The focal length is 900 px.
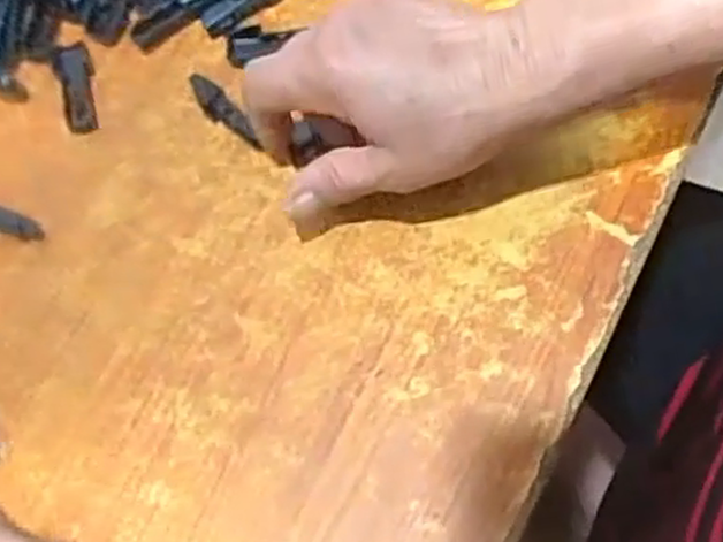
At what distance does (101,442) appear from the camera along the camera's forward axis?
411 millimetres

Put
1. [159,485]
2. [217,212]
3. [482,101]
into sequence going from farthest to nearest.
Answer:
[217,212], [159,485], [482,101]

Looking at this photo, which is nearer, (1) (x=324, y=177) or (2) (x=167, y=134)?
(1) (x=324, y=177)

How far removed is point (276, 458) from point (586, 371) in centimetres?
14.0

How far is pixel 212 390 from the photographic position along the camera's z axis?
411mm

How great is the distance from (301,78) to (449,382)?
0.463 ft

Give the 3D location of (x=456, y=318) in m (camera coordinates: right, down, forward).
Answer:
(0.043, 0.021, 0.403)

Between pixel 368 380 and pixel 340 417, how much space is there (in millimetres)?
20

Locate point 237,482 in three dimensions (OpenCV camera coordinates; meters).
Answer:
(-0.053, 0.092, 0.391)

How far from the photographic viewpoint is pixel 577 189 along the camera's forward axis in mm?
414

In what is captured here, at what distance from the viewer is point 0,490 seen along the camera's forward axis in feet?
1.34

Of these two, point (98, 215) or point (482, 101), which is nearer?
point (482, 101)

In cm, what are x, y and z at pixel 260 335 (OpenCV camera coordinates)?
(-4.5, 3.0, 41.8)

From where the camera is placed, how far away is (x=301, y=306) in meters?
0.42

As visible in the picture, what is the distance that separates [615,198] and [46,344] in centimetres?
27.2

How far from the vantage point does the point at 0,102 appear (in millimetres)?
491

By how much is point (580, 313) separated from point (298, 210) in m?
0.13

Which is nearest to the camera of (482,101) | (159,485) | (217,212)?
(482,101)

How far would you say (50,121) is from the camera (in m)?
0.48

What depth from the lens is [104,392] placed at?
421 millimetres

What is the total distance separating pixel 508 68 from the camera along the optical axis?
35.2 cm

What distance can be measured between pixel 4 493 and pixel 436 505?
192mm
